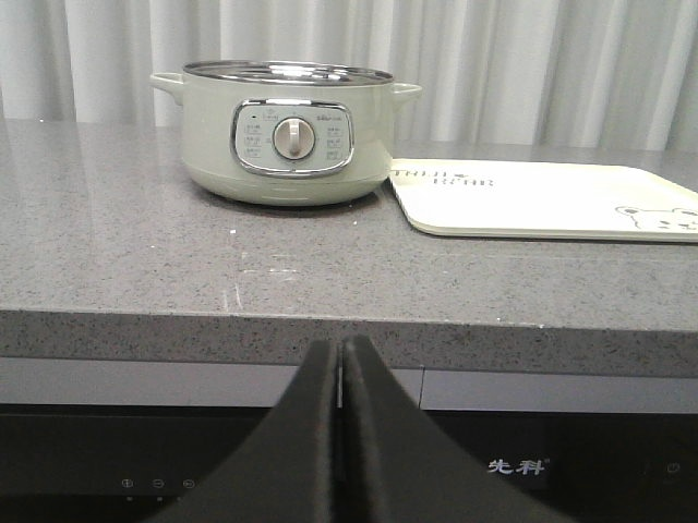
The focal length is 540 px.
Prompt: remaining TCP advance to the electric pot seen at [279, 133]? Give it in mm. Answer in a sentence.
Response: To be level with the electric pot seen at [279, 133], the gripper must still advance 406 millimetres.

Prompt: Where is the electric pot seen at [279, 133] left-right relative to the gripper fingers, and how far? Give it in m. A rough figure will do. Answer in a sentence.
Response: Measured sideways from the fingers, the position of the electric pot seen at [279, 133] is 0.05 metres left.

